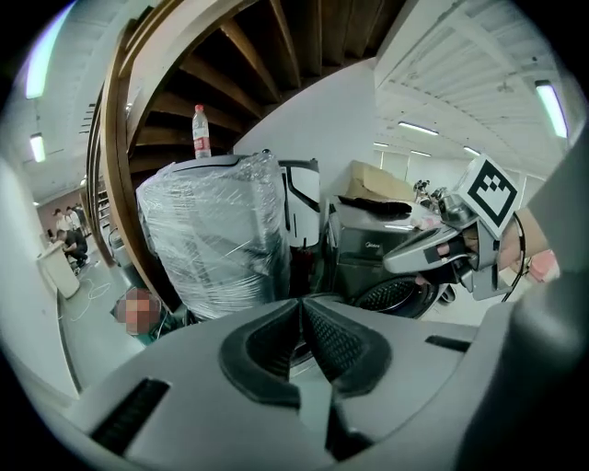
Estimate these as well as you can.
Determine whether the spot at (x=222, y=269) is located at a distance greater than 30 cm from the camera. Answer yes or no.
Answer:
yes
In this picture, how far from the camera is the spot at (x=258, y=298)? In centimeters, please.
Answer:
60.8 cm
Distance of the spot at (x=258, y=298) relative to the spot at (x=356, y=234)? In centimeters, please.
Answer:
51.6 cm
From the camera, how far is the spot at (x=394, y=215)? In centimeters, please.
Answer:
52.0 cm
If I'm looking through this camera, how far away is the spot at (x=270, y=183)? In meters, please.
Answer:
0.518 m
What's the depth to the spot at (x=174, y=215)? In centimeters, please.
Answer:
41.8 cm
